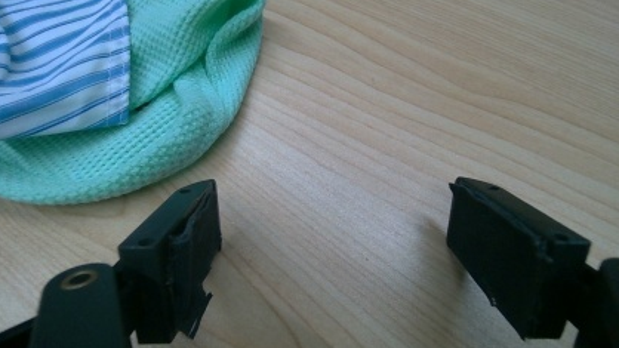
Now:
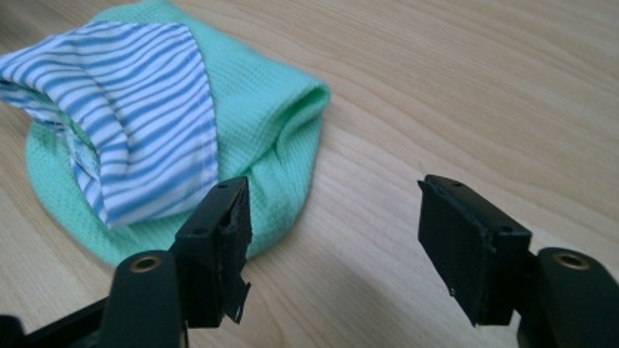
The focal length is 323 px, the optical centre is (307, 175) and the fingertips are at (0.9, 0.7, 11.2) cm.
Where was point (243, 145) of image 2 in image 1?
[161, 56]
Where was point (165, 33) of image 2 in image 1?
out of view
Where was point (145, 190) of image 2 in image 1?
[28, 96]
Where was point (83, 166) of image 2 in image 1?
out of view
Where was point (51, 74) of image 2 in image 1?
out of view
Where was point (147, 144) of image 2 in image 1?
[39, 53]
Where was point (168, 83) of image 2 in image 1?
out of view
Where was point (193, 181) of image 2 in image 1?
[94, 91]
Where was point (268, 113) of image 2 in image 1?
[189, 13]
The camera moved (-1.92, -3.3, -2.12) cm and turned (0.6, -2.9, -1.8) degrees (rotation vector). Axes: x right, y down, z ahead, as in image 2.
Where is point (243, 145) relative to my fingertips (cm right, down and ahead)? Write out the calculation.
Match in image 1: (161, 56)
Lens distortion: small
Corrected for the turn = (161, 56) rotated by (-0.6, 2.9, 1.8) degrees = (184, 58)
Parallax in y = 58 - 145 = -87 px
Pixels from centre = 58 - 175 = -117 px
Depth = (focal length * move down - pixels from centre * move ahead) / parallax = (323 * (-3.3) - (-117) * (-2.12)) / (-87) = (-1065.9 - 248.04) / (-87) = -1313.94 / (-87) = 15.1 cm
Right of the camera = (x - centre x) * depth / focal length = (243 - 307) * 15.1 / 323 = -3.0 cm
Down from the camera = (y - centre y) * depth / focal length = (145 - 175) * 15.1 / 323 = -1.4 cm
From the fingertips = (right, down, depth) - fingertips = (-3.0, -1.4, 15.1) - (0.9, 0.7, 11.2) = (-3.9, -2.1, 3.9) cm
Between the fingers? no
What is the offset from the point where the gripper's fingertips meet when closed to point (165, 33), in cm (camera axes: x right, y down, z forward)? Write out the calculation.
Match in image 1: out of view, so can't triangulate
Estimated depth: about 18.1 cm
Right of the camera = (x - centre x) * depth / focal length = (165 - 307) * 18.1 / 323 = -8.0 cm
Down from the camera = (y - centre y) * depth / focal length = (33 - 175) * 18.1 / 323 = -8.0 cm
From the fingertips = (right, down, depth) - fingertips = (-8.0, -8.0, 18.1) - (0.9, 0.7, 11.2) = (-8.9, -8.7, 6.9) cm
Between the fingers? no
